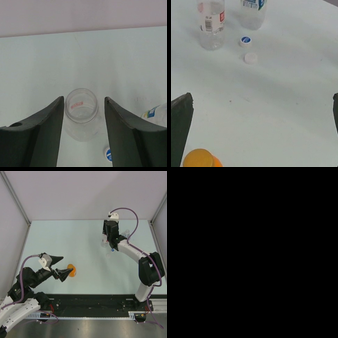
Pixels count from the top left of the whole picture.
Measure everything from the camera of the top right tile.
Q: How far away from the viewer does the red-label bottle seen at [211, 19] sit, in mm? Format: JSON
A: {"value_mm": 549}
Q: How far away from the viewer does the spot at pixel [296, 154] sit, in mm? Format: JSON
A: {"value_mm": 462}
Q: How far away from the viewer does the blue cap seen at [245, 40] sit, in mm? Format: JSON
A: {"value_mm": 635}
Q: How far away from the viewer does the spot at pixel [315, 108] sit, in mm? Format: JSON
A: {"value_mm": 529}
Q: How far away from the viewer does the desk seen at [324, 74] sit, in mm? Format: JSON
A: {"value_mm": 594}
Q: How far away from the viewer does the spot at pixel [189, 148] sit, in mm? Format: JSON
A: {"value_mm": 460}
